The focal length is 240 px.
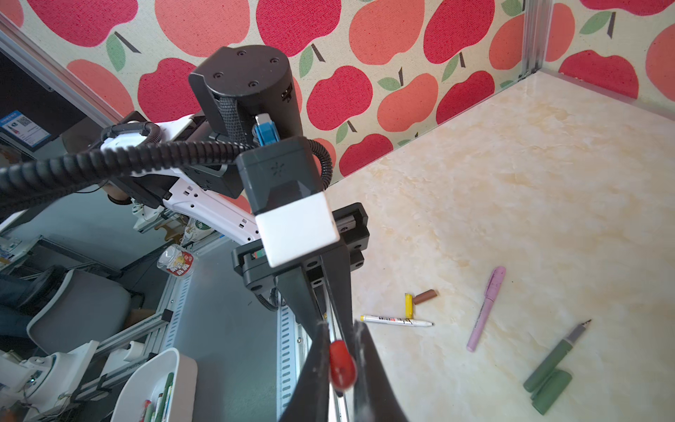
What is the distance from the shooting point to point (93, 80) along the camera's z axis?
511 mm

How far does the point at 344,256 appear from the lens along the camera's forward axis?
0.535ft

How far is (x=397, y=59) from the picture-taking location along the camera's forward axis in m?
0.606

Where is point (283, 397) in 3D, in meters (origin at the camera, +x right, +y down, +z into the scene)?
(-0.104, 0.334, 0.427)

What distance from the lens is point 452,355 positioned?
36.1cm

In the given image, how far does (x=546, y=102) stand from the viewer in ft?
1.849

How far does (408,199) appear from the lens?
57.1cm

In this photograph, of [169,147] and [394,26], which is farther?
[394,26]

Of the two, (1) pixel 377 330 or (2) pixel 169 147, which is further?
(1) pixel 377 330

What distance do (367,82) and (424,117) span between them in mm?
218

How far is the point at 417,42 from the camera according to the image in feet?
1.940

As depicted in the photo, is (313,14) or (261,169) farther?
(313,14)

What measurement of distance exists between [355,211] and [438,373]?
323 millimetres

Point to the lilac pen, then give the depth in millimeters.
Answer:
(485,310), 368 millimeters

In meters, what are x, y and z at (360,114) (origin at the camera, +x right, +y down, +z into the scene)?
(0.055, -0.230, 0.678)

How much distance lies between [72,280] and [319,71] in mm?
1637

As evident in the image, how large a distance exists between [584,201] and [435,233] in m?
0.245

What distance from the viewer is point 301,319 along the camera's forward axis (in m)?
0.148
